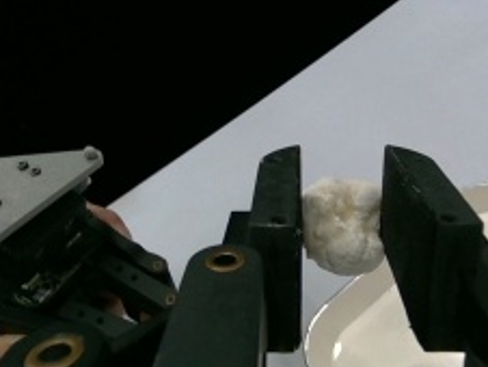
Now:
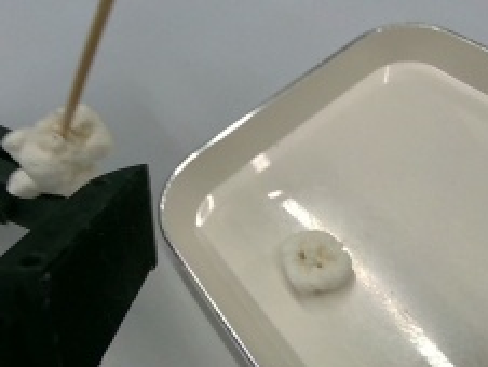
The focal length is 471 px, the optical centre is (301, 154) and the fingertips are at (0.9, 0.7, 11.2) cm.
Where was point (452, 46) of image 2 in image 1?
out of view
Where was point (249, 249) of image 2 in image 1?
out of view
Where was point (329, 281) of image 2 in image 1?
out of view
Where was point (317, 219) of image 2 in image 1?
[423, 356]
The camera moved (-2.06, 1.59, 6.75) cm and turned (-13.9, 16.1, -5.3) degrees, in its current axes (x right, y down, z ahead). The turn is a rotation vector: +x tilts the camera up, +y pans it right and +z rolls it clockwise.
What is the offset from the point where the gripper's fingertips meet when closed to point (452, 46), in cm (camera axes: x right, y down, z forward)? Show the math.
Same point in image 1: out of view, so can't triangulate
Depth by eye ≈ 21.0 cm
Right of the camera = (x − centre x) × depth ÷ focal length = (452 − 301) × 21.0 ÷ 471 = 6.7 cm
Down from the camera = (y − centre y) × depth ÷ focal length = (46 − 154) × 21.0 ÷ 471 = -4.8 cm
From the fingertips = (right, down, depth) − fingertips = (6.7, -4.8, 21.0) − (0.9, 0.7, 11.2) = (5.8, -5.5, 9.8) cm
Is that point where the fingertips would close? no
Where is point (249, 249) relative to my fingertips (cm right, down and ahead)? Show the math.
Same point in image 1: out of view, so can't triangulate
Depth by eye ≈ 18.2 cm
Right of the camera = (x − centre x) × depth ÷ focal length = (249 − 301) × 18.2 ÷ 471 = -2.0 cm
Down from the camera = (y − centre y) × depth ÷ focal length = (249 − 154) × 18.2 ÷ 471 = 3.7 cm
From the fingertips = (right, down, depth) − fingertips = (-2.0, 3.7, 18.2) − (0.9, 0.7, 11.2) = (-2.9, 3.0, 7.0) cm
Is that point where the fingertips would close? no
